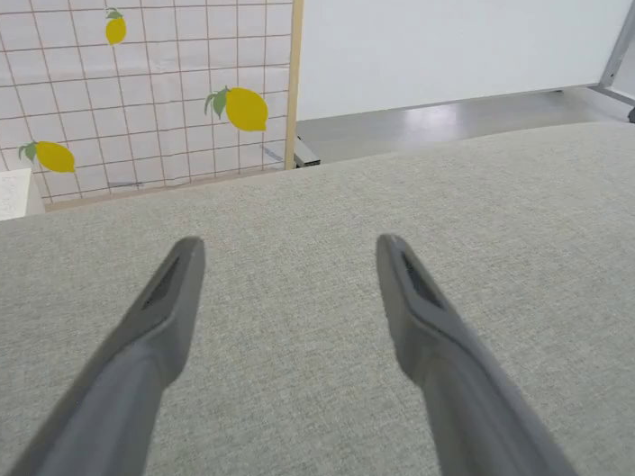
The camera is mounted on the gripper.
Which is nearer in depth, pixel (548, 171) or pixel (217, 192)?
Pixel (217, 192)
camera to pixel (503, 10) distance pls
112.3 cm
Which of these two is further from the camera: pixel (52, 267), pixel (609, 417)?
Pixel (52, 267)
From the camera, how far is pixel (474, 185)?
32.9 cm
